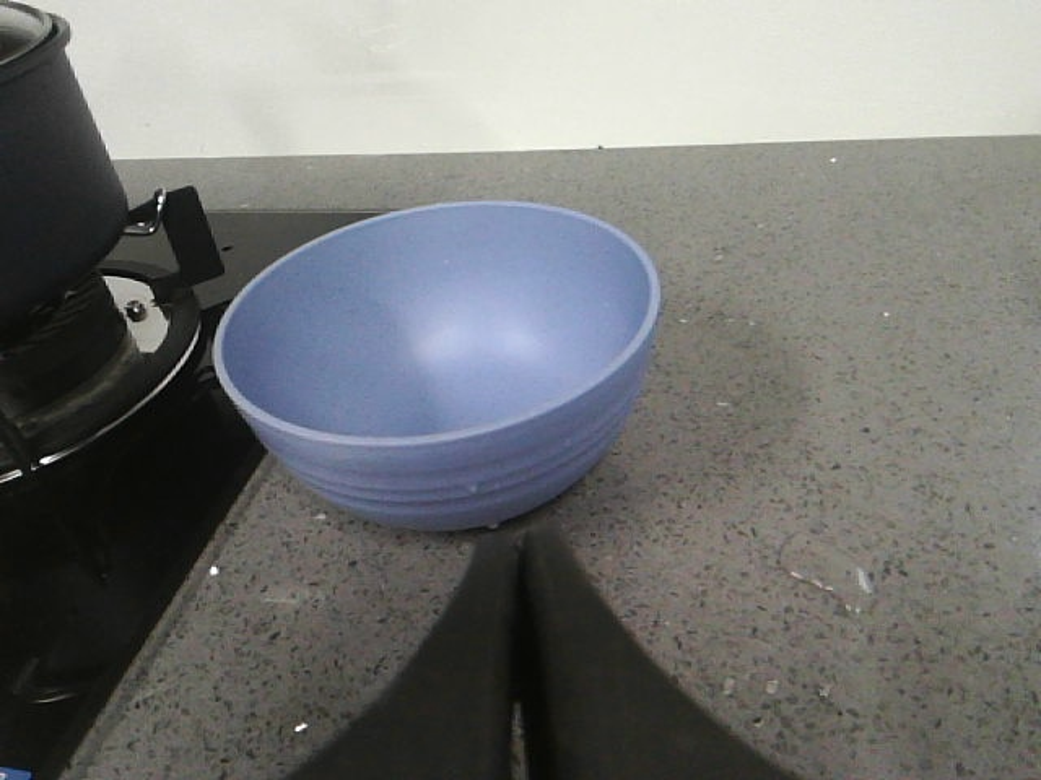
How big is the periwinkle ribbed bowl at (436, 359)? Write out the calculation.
True size ≈ 13.4 cm
Edge pixels: (215, 366), (646, 366)
Size in the image = 646 − 215 = 431 px
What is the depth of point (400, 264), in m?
0.332
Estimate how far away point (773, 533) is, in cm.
27.0
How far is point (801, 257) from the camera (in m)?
0.411
